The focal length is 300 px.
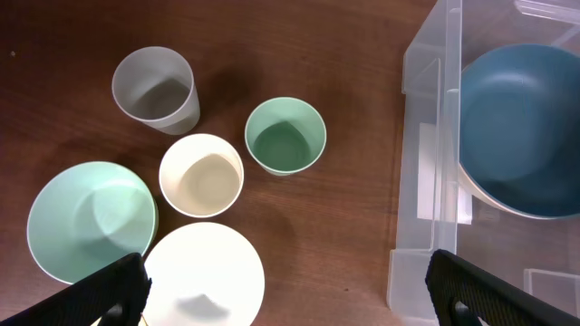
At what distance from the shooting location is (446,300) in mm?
86

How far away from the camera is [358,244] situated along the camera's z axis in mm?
353

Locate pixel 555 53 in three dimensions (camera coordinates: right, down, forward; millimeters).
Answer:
(294, -123, 325)

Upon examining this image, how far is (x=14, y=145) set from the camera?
0.34m

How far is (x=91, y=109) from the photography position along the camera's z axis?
357 millimetres

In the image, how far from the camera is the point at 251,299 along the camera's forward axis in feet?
0.99

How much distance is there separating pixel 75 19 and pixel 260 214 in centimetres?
34.9

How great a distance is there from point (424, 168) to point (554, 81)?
178 mm

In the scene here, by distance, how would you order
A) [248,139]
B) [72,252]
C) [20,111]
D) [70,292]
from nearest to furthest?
[70,292] → [248,139] → [72,252] → [20,111]

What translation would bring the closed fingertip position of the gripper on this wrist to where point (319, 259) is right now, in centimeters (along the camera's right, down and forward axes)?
(3.4, 7.9, 25.1)

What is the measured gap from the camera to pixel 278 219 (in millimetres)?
351

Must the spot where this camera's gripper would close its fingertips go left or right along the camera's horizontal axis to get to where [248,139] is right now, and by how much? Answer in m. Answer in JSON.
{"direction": "left", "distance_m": 0.040}

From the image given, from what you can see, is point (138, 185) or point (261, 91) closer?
point (138, 185)

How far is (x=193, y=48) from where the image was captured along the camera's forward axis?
38.5cm

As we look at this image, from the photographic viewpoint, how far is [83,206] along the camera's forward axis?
1.077ft

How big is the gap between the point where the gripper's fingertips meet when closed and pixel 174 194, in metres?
0.22

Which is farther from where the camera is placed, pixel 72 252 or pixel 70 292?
pixel 72 252

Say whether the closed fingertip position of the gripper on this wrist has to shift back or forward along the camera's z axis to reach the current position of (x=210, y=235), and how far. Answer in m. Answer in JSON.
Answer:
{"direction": "forward", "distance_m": 0.221}

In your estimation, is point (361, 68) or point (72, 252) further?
point (361, 68)

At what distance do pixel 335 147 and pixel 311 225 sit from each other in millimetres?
102

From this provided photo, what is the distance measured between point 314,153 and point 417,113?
0.503 feet

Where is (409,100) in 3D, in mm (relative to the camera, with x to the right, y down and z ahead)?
(157, -84, 390)

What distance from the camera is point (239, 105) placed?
0.37 m

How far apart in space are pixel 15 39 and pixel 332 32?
1.329ft

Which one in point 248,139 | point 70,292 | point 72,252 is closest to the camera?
point 70,292

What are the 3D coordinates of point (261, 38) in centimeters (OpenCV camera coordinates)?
(-4.0, -16.9, 39.6)

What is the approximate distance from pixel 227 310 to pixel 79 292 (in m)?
0.29
